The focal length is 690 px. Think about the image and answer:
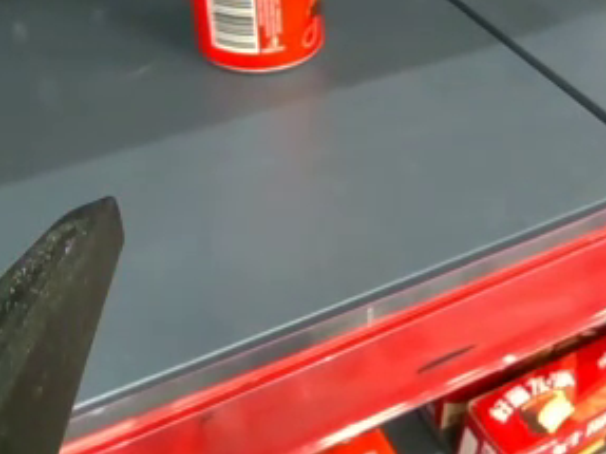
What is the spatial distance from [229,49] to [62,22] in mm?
111

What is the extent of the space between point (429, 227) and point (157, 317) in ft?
0.360

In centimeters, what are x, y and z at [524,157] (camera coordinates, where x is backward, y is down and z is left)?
(-30.5, -3.0, -9.7)

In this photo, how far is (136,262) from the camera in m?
0.266

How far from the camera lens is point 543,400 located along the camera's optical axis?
563 mm

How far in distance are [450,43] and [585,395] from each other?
1.118 ft

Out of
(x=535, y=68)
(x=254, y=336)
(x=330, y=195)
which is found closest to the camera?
(x=254, y=336)

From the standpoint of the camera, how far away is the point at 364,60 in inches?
14.32

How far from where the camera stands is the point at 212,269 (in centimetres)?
26.3

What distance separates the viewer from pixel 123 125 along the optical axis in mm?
329

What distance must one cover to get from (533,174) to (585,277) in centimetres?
4.9

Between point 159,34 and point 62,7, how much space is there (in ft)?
0.215

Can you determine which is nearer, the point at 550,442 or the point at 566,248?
the point at 566,248

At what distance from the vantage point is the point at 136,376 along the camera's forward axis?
228mm

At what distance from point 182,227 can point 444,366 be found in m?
0.115

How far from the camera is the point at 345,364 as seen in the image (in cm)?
24.7

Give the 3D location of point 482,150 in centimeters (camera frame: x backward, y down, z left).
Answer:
(-30.8, -3.3, -7.9)

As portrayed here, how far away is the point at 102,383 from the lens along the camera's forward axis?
0.745ft

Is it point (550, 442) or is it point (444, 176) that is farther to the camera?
point (550, 442)

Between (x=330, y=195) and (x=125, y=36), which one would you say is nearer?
(x=330, y=195)

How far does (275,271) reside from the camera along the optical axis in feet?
0.856

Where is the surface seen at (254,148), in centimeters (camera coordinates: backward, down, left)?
(-31.3, -3.4, 2.1)

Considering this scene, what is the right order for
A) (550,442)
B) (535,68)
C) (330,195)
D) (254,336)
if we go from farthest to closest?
(550,442) → (535,68) → (330,195) → (254,336)
